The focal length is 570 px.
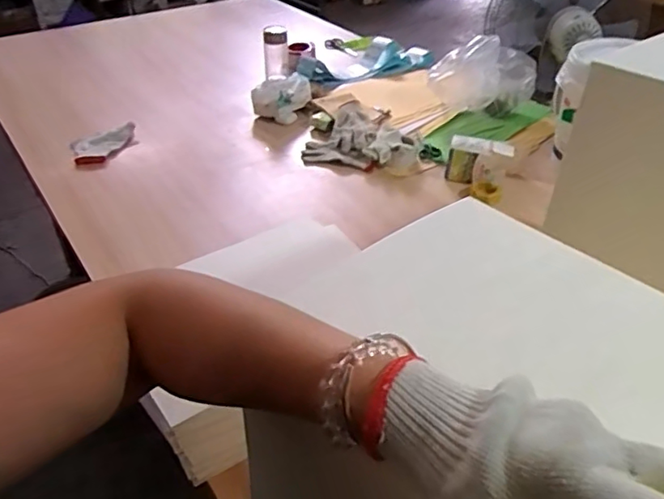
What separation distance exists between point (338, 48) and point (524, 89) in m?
0.654

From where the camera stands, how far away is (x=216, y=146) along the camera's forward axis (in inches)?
53.91

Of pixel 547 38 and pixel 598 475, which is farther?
pixel 547 38

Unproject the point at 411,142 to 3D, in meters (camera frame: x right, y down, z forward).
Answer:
(0.178, -0.238, 1.279)

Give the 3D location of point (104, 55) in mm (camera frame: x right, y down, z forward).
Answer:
(-737, -627, 1851)

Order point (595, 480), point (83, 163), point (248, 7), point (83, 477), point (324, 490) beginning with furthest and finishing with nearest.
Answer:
point (248, 7)
point (83, 477)
point (83, 163)
point (324, 490)
point (595, 480)

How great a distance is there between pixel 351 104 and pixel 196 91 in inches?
17.46

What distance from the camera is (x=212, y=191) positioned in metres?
1.307

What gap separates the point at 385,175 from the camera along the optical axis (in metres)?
1.295

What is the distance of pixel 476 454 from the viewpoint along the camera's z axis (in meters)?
0.243

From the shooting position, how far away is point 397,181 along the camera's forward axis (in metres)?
1.290

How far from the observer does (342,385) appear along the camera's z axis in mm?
285

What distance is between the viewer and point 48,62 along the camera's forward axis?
1685mm

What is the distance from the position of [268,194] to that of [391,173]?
0.284m

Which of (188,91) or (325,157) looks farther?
(188,91)

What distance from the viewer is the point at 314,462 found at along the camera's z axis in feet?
1.630

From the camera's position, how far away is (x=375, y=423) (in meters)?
0.269

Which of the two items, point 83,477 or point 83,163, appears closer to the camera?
point 83,163

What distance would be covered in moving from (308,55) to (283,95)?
30.7 centimetres

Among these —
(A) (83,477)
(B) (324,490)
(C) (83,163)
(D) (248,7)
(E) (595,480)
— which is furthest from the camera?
(D) (248,7)

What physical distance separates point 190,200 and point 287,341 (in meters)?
1.052

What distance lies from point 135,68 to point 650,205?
1588 mm

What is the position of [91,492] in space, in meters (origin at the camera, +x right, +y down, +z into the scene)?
(-0.606, 0.615, 1.445)
